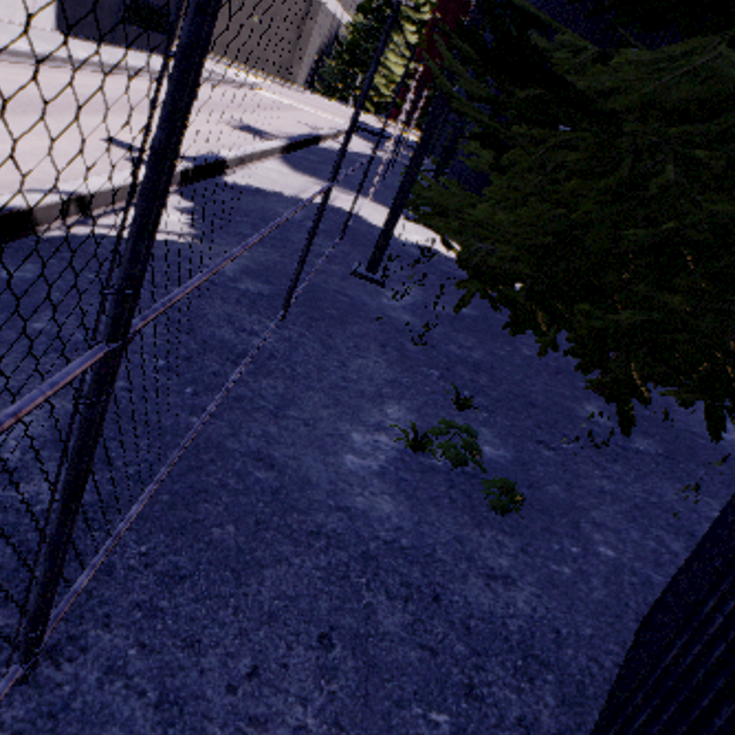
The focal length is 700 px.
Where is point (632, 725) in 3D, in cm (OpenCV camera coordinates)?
(109, 151, 317)

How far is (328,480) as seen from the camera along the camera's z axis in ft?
15.9

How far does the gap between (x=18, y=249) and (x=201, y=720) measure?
587 cm

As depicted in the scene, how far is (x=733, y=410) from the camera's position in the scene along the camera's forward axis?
7.43 m

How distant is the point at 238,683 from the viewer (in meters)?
3.03

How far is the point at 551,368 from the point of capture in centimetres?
969

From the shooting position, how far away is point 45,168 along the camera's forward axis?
31.6ft

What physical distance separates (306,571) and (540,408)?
472cm

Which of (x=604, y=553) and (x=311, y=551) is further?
(x=604, y=553)

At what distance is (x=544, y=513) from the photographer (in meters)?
5.74

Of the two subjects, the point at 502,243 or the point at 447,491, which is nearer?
the point at 447,491

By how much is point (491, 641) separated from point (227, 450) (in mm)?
1983

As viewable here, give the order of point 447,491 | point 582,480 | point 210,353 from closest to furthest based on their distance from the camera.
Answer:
1. point 447,491
2. point 210,353
3. point 582,480

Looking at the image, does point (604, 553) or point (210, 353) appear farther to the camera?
point (210, 353)

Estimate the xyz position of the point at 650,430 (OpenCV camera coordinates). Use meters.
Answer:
(3.24, 0.73, 8.86)

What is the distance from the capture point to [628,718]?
10.7ft

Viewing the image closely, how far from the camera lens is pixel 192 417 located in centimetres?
487

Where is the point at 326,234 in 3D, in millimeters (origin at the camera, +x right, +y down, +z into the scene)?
(-757, -2288, 12092)

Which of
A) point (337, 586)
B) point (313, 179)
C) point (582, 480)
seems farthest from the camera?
point (313, 179)

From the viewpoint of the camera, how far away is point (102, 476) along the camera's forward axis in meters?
3.87

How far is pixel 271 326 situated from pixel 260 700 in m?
4.20

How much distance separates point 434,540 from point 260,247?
682 centimetres

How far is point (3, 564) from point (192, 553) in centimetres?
96
